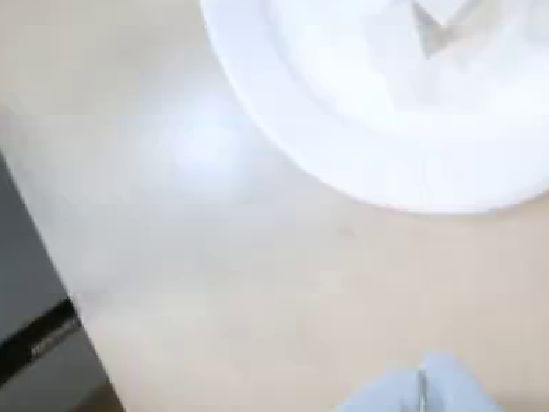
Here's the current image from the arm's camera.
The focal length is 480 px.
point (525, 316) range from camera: 22.3 centimeters
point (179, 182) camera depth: 29.7 centimeters
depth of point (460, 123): 19.5 centimeters
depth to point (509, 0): 17.0 centimeters
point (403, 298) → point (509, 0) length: 14.9 centimeters
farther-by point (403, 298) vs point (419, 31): 6.9 centimeters
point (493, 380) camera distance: 24.7 centimeters
